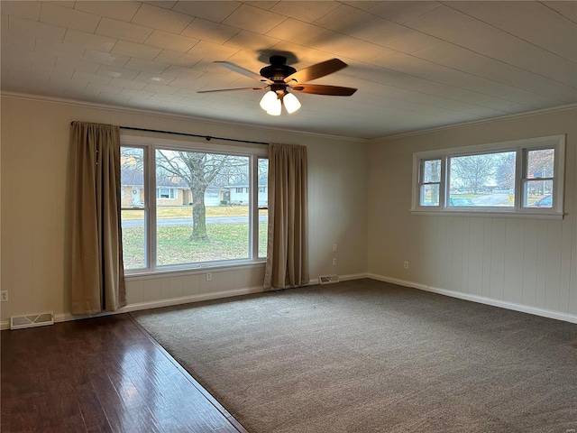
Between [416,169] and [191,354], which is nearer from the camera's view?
[191,354]

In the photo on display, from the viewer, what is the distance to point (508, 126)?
4.89 metres

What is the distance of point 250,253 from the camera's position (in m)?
5.73

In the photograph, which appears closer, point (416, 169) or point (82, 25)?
point (82, 25)

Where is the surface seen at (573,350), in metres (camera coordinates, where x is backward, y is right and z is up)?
(-3.53, 2.60, -1.22)

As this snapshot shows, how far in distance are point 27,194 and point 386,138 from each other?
512 centimetres

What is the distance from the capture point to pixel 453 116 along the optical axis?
493 centimetres

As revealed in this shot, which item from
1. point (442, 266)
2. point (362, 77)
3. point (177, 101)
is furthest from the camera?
point (442, 266)

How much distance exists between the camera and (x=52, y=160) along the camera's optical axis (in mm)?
4207

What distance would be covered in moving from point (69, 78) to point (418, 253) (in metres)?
5.09

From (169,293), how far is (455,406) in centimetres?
362

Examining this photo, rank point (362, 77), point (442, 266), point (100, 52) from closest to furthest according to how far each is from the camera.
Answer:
point (100, 52)
point (362, 77)
point (442, 266)

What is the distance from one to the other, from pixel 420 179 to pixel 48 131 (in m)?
5.03

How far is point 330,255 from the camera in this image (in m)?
6.48

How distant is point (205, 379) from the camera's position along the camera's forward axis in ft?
9.70

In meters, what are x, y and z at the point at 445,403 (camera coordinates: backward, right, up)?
(-2.60, 1.06, -1.26)

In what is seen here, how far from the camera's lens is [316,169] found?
6258 mm

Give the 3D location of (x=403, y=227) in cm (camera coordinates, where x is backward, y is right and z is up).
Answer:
(-629, 186, -18)

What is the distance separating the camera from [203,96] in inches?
159

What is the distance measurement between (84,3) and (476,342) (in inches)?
161

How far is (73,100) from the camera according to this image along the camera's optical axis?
4.23 metres

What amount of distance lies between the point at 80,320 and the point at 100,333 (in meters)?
0.58

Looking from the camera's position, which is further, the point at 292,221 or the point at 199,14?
the point at 292,221
